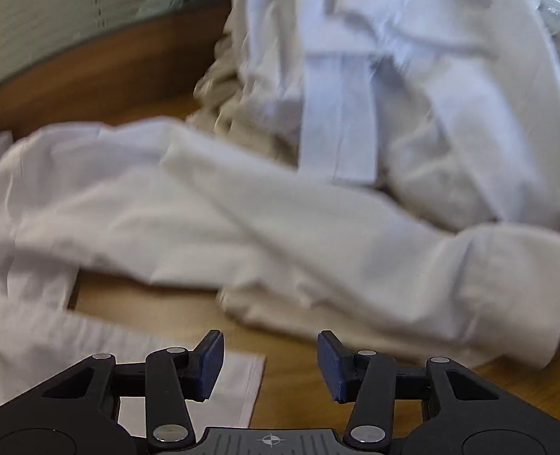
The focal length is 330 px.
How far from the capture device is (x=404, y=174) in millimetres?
250

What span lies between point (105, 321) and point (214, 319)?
0.309 ft

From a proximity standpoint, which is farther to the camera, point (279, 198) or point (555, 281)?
point (279, 198)

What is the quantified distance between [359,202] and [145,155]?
20.4 centimetres

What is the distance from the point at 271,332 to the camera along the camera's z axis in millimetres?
228

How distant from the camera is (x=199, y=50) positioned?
1.417ft

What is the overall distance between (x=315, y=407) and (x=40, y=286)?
0.256 meters

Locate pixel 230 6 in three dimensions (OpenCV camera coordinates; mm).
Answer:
(-67, -310, 394)

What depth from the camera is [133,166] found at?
0.292 m

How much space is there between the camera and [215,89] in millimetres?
379

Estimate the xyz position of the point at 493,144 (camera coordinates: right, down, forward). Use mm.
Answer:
(157, -65, 209)

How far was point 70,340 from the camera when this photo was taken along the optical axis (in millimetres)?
216

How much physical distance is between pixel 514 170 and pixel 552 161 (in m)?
0.037

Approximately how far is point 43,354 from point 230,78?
354 mm

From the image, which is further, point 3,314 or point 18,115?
point 18,115

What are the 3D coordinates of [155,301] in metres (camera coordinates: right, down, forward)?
(-0.099, 0.057, 0.249)

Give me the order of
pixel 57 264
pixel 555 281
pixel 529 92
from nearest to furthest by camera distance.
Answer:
pixel 555 281
pixel 529 92
pixel 57 264

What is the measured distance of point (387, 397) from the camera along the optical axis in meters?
0.067

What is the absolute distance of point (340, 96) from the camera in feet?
0.795

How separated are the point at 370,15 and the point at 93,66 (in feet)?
1.301

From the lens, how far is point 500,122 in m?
0.210

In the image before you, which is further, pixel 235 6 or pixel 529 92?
pixel 235 6

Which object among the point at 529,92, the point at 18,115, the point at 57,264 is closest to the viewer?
the point at 529,92
